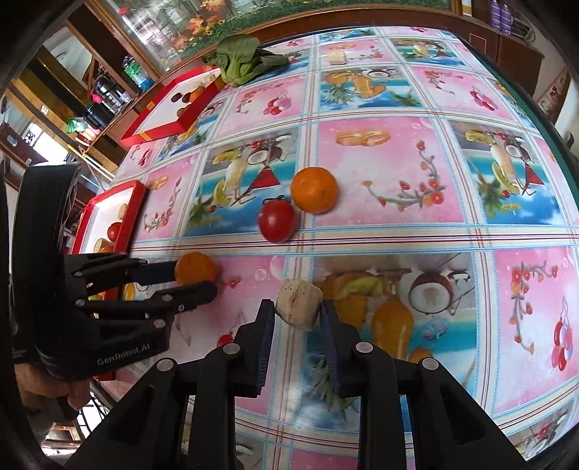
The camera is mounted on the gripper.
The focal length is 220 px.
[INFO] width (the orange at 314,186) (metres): 0.036
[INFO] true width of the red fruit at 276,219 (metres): 0.028
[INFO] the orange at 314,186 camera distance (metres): 0.155
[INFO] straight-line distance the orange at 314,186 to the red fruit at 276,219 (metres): 0.036
